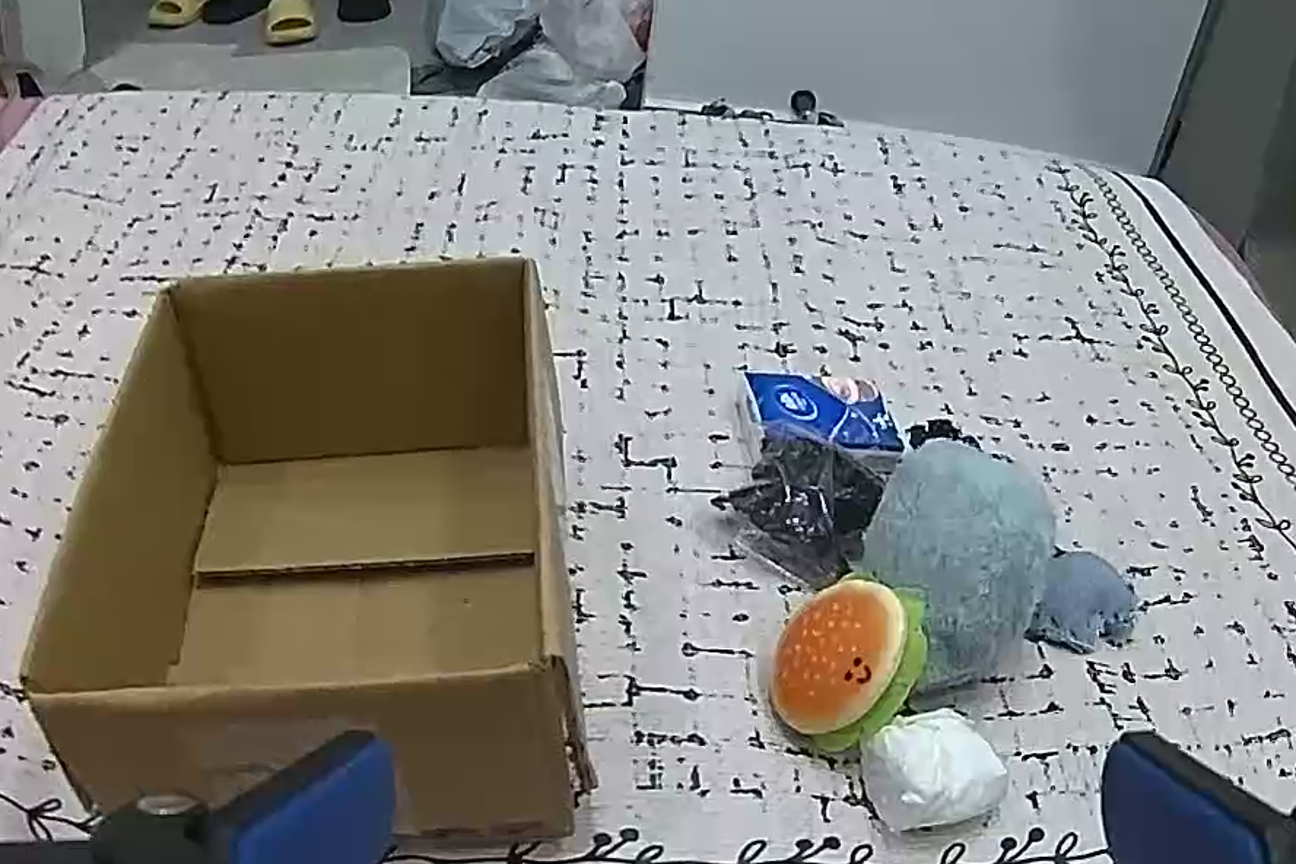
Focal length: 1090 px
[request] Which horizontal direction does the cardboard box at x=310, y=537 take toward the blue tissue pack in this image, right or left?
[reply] right
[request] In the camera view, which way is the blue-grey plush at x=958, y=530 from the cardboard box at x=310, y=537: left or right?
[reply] right
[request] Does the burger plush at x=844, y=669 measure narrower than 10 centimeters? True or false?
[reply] true
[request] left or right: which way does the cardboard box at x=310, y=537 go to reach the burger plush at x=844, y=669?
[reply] right
